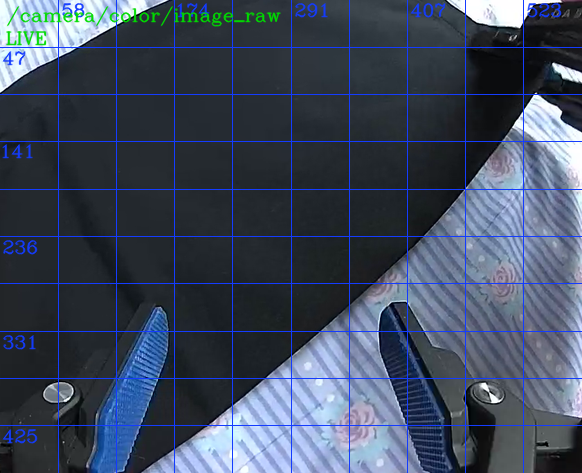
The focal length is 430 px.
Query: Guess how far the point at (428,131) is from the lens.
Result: Measured from the camera, the point at (428,131) is 8.5 in away.
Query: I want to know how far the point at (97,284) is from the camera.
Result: The estimated depth of the point at (97,284) from the camera is 6.9 in.
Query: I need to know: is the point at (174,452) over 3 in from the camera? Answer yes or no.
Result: Yes.
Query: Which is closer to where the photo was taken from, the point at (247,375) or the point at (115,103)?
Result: Depth-wise, of the point at (247,375) and the point at (115,103), the nearer is the point at (247,375).
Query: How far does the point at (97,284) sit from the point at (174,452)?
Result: The vector from the point at (174,452) to the point at (97,284) has a length of 3.2 in.
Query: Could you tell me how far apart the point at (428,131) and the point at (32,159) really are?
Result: The 3D distance between the point at (428,131) and the point at (32,159) comes to 8.3 in.
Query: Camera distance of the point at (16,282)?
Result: From the viewpoint of this photo, the point at (16,282) is 6.6 in away.
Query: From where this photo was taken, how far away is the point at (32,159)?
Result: Seen from the camera, the point at (32,159) lies at a depth of 7.4 in.
